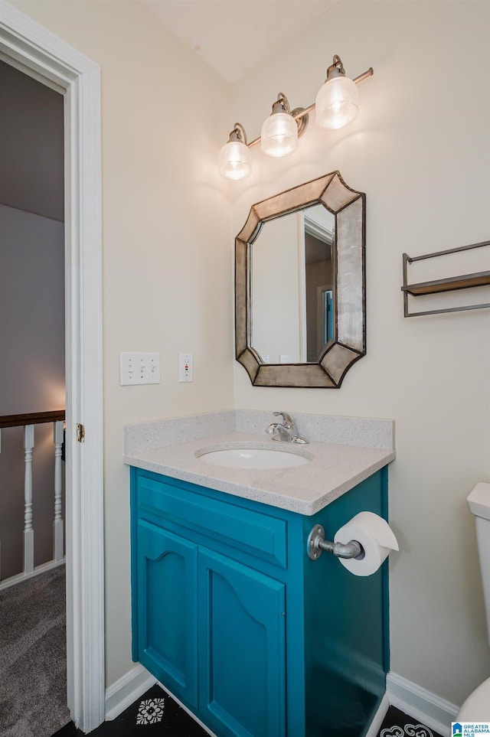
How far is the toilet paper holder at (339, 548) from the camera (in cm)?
79.9
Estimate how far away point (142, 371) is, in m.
1.29
